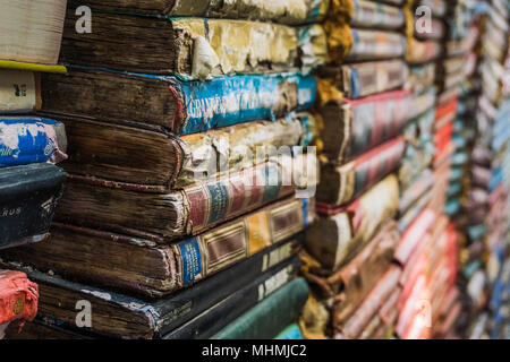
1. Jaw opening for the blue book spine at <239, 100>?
Approx. 5.4 centimetres
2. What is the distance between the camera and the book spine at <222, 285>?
Approx. 100.7 centimetres
